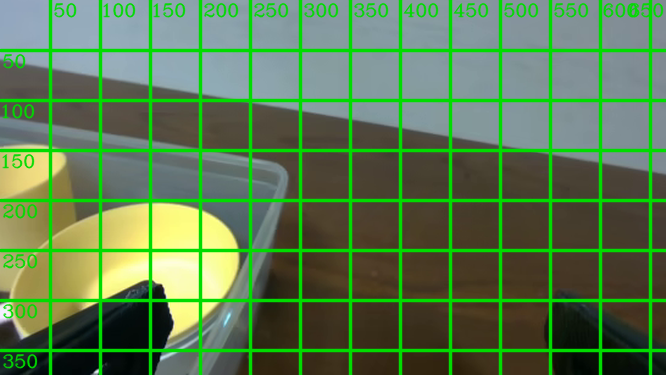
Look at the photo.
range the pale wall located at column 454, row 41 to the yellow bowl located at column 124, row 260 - 0.45 m
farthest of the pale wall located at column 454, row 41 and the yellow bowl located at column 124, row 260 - the pale wall
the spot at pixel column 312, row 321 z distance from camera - 0.30 m
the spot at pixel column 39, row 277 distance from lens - 0.24 m
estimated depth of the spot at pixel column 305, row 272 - 0.34 m
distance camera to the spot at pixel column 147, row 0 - 0.55 m
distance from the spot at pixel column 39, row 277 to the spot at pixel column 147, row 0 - 0.45 m
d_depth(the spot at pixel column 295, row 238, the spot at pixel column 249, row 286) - 0.17 m
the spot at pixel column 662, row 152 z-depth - 0.55 m
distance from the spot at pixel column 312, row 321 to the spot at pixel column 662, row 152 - 0.57 m
